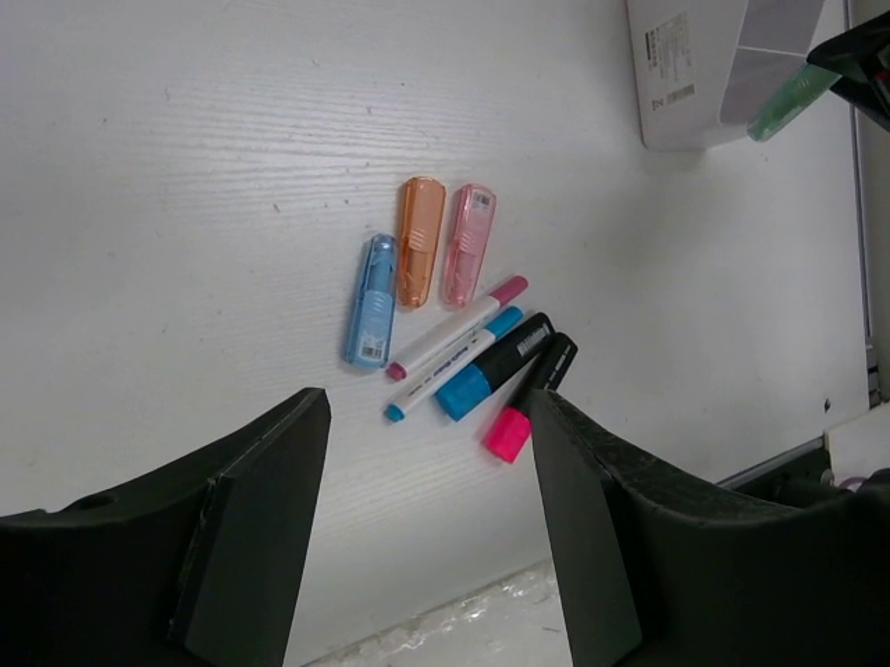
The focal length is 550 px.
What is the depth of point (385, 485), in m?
0.356
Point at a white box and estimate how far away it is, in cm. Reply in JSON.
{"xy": [712, 59], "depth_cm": 39.4}
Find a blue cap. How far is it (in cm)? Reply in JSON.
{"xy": [467, 388], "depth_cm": 36.8}
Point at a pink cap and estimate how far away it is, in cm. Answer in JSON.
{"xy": [508, 437], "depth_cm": 38.6}
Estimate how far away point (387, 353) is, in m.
0.344
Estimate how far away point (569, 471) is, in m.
0.101
